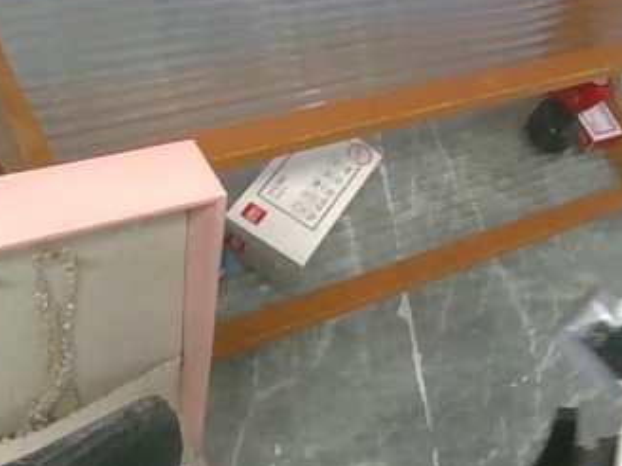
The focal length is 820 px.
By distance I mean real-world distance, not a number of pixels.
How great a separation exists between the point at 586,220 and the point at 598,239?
2.5 cm

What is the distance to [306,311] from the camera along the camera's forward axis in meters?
0.525

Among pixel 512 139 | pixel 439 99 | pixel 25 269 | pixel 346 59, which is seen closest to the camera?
pixel 25 269

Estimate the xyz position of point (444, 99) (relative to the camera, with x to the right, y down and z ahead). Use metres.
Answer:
(0.074, -0.073, 0.451)

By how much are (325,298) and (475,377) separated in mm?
117

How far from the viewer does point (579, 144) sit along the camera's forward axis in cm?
67.4

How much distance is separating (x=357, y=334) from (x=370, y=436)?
0.071 meters

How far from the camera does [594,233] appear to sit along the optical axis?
647 mm

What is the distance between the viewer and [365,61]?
48.7 cm

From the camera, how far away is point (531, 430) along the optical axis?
534 millimetres

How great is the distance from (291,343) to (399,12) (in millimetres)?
217

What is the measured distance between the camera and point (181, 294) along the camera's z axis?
0.301 meters

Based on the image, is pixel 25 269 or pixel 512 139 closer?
pixel 25 269

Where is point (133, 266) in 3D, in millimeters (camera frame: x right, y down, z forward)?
(-57, 12, 280)

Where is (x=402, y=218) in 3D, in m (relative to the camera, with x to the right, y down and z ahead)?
(0.069, -0.010, 0.602)

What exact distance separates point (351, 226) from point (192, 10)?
18.7cm

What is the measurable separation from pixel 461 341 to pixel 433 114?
183mm

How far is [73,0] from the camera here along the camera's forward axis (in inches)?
17.75

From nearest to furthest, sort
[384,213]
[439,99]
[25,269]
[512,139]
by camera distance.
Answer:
[25,269]
[439,99]
[384,213]
[512,139]

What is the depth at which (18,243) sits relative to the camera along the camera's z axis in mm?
246

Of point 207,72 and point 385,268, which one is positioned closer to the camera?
point 207,72

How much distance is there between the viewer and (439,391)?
21.01 inches

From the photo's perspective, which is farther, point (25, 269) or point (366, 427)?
point (366, 427)
